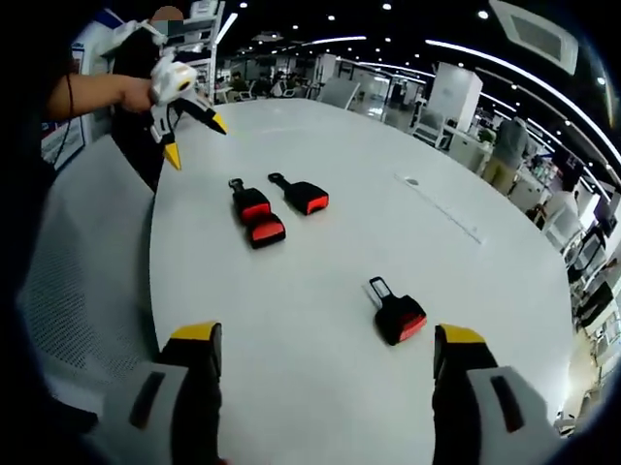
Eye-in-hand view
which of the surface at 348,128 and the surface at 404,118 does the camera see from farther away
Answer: the surface at 404,118
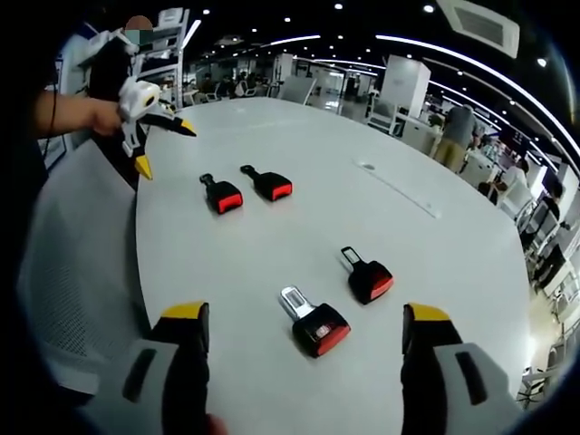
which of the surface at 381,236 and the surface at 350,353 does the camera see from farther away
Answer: the surface at 381,236
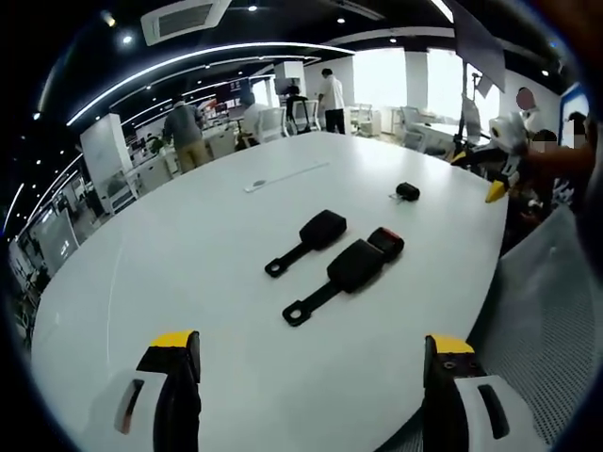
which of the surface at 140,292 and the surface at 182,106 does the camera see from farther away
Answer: the surface at 182,106
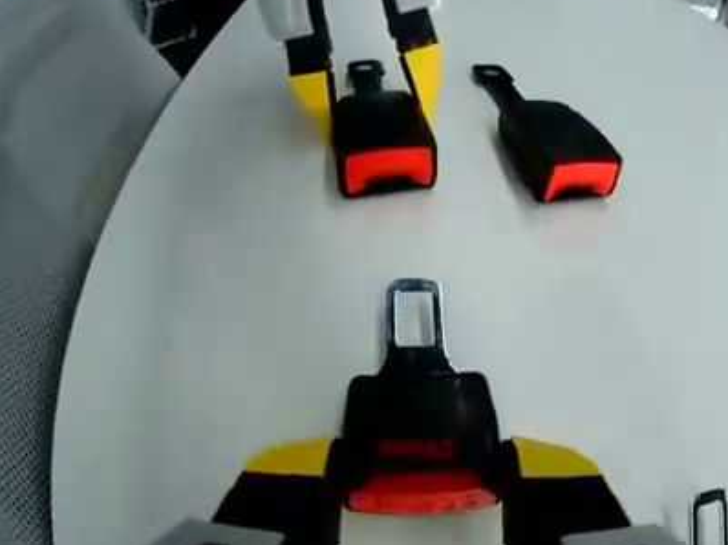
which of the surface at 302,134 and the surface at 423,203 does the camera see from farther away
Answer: the surface at 302,134
